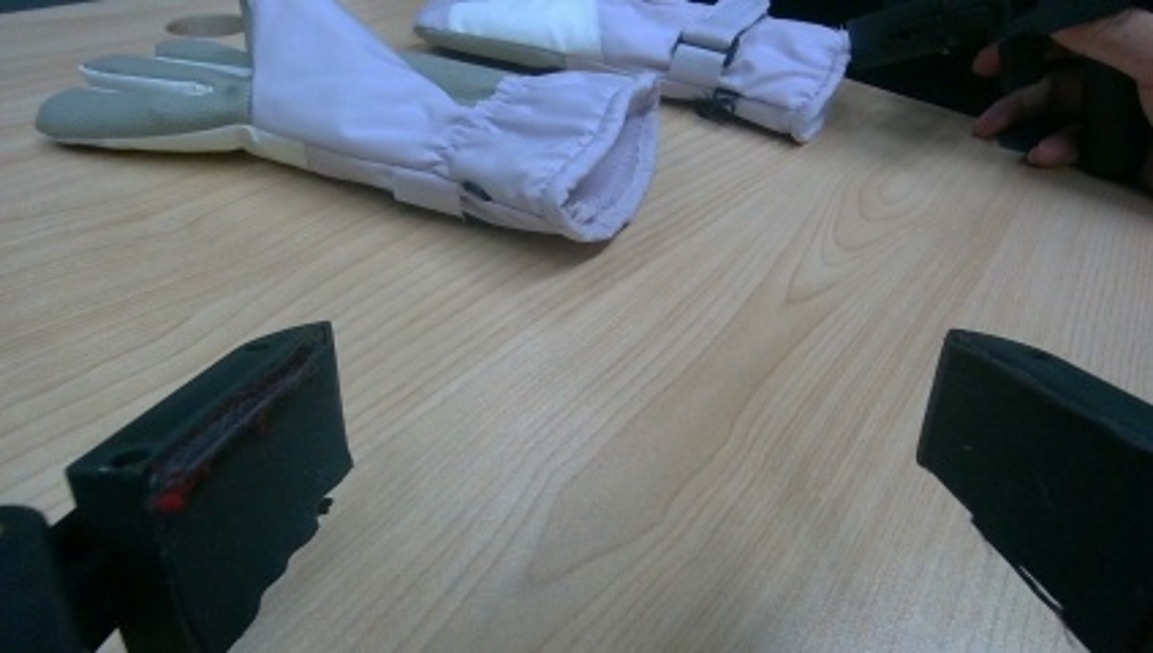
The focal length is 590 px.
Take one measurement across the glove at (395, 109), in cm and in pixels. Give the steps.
Physical span ≈ 22.3 cm
Edges: (121, 57), (652, 158)
Span in pixels = √((652 − 121)² + (158 − 57)²) = 541 px
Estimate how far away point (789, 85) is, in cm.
28.9
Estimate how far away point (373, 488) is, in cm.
13.6
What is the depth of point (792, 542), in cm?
13.4
